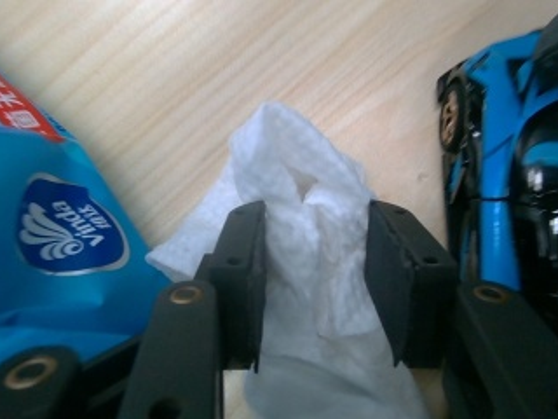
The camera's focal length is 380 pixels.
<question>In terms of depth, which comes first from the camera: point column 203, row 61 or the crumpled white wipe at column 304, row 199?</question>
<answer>The crumpled white wipe at column 304, row 199 is nearer the lens.</answer>
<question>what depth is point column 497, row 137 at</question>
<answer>Roughly 0.106 metres.</answer>
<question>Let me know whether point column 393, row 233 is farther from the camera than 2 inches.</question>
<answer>yes</answer>
